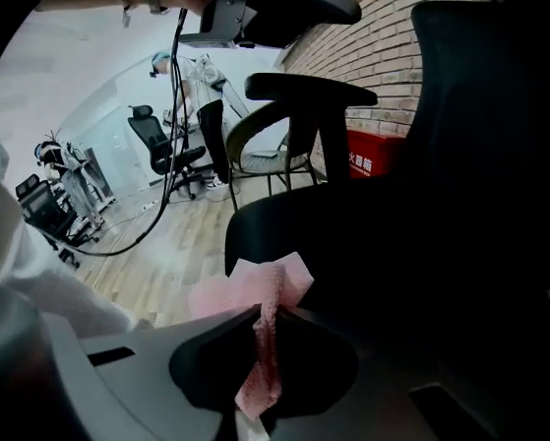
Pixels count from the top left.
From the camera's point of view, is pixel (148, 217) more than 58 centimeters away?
yes
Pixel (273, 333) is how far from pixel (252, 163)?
approximately 86.0 centimeters
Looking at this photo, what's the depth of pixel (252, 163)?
approximately 83.2 centimeters
